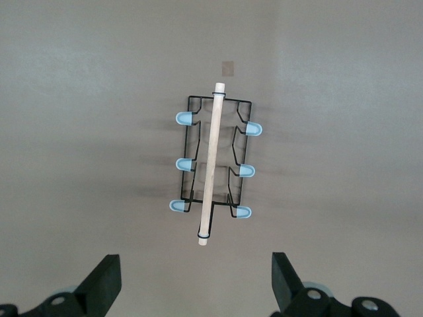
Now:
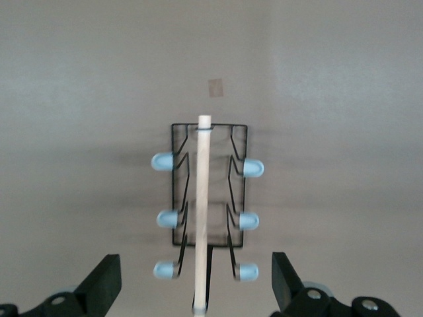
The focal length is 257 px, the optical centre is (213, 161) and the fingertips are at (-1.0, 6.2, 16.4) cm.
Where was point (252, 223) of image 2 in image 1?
[250, 172]
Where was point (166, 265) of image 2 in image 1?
[179, 202]
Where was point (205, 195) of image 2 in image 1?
[215, 145]
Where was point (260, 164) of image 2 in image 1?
[259, 126]
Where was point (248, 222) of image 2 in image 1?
[247, 171]
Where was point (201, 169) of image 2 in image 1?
[214, 124]
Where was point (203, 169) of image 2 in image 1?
[216, 124]
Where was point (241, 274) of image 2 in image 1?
[237, 211]
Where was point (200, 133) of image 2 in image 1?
[216, 96]
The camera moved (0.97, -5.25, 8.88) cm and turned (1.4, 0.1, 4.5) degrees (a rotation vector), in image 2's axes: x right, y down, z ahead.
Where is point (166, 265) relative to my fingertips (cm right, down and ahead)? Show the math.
Same point in image 1: (179, 202)
Lens distortion: small
Corrected for the turn = (179, 202) rotated by (-1.4, -0.1, -4.5) degrees = (182, 211)
Disparity in y = 211 - 265 = -54 px
Pixels from centre = 211 - 161 = 50 px
Depth = (focal length * move down - pixels from centre * move ahead) / disparity = (257 * (-5.25) - 50 * 8.88) / (-54) = (-1349.25 - 444) / (-54) = -1793.25 / (-54) = 33.2 cm
Right of the camera ~ -6.1 cm
Down from the camera ~ 13.6 cm
From the fingertips = (right, down, depth) - fingertips = (-6.1, 13.6, 33.2) - (-1.0, 6.2, 16.4) = (-5.1, 7.4, 16.8) cm
Is that point where the fingertips would close? no
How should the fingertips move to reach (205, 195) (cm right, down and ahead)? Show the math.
Same point in image 1: (215, 145)
Lens distortion: small
Corrected for the turn = (215, 145) rotated by (-1.4, -0.1, -4.5) degrees = (214, 151)
Disparity in y = 151 - 195 = -44 px
Pixels from centre = 151 - 161 = -10 px
Depth = (focal length * move down - pixels from centre * move ahead) / disparity = (257 * (-5.25) - (-10) * 8.88) / (-44) = (-1349.25 - (-88.8)) / (-44) = -1260.45 / (-44) = 28.6 cm
Right of the camera = (x - centre x) * depth / focal length = (205 - 213) * 28.6 / 257 = -0.9 cm
Down from the camera = (y - centre y) * depth / focal length = (195 - 161) * 28.6 / 257 = 3.8 cm
From the fingertips = (right, down, depth) - fingertips = (-0.9, 3.8, 28.6) - (-1.0, 6.2, 16.4) = (0.1, -2.4, 12.2) cm
Is that point where the fingertips would close? no
